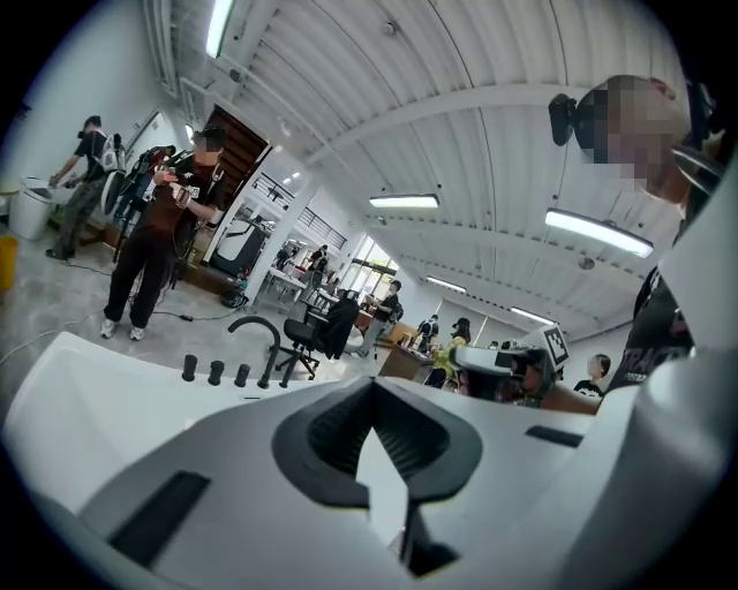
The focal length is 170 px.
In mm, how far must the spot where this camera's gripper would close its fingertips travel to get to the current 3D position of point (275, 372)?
1824

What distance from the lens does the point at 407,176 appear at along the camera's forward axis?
211.5cm

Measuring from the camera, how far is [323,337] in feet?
6.110

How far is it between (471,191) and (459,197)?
0.677 ft

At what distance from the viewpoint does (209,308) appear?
177.1 cm

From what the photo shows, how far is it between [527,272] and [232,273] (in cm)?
525.9

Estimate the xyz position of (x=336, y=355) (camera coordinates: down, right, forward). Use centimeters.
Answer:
(65.5, -35.1, 178.7)

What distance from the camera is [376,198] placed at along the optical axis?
97.14 inches

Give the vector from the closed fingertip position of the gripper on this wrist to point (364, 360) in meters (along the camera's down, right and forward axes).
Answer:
(1.214, -0.088, 3.117)

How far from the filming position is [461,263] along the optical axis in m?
3.693

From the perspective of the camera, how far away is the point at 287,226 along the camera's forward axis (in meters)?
2.714

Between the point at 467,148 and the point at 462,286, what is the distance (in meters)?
3.422

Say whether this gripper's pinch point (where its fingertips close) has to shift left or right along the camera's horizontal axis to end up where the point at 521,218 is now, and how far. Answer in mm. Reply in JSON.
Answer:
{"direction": "right", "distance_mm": 1888}

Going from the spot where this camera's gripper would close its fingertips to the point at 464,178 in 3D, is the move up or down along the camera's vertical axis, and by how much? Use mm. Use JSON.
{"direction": "up", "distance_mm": 1404}

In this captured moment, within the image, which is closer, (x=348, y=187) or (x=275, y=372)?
(x=275, y=372)

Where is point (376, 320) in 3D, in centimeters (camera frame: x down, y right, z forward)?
(52.4, 14.4, 338.3)

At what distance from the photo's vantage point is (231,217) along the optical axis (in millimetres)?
2321

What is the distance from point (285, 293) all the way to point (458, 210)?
10.524 ft

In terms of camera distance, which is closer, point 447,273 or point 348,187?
point 348,187

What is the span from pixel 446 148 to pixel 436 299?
3.603 m

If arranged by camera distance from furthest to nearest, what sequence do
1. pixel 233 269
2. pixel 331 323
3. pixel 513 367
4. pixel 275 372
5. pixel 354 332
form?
pixel 354 332 > pixel 233 269 > pixel 331 323 > pixel 275 372 > pixel 513 367

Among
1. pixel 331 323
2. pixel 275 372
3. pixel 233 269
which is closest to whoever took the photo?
pixel 275 372

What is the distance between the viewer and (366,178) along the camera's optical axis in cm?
254.0

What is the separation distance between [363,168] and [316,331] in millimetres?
2428

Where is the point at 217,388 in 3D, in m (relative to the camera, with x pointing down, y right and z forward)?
(0.327, -0.522, 0.444)

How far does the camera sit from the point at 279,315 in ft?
9.541

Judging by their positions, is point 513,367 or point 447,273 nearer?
point 513,367
